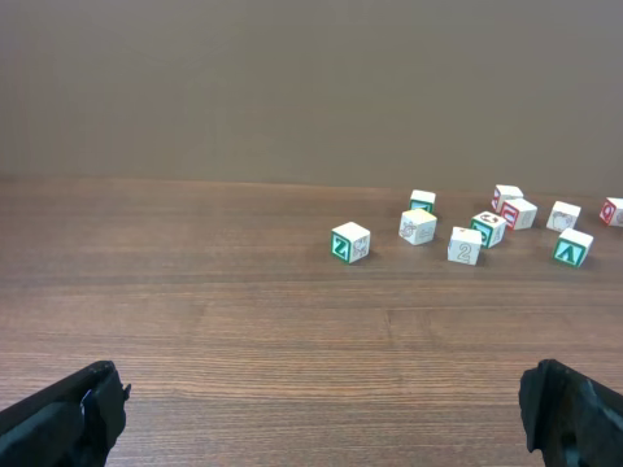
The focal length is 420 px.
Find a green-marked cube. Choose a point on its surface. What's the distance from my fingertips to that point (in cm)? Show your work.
Where the fingertips would meet: pixel (325, 383), depth: about 9.5 cm
Green-marked cube: pixel (575, 241), depth: about 46.2 cm
Ahead = object depth - fingertip depth = 46.2 - 9.5 = 36.7 cm
Right of the fingertips: about 27.3 cm
Down from the fingertips: about -2.5 cm
Distance = sqrt(ahead^2 + right^2 + down^2) = sqrt(36.7^2 + 27.3^2 + (-2.5)^2) = 45.8 cm
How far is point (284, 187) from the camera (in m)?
0.617
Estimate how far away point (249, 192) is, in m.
0.592
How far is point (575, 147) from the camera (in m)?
0.616
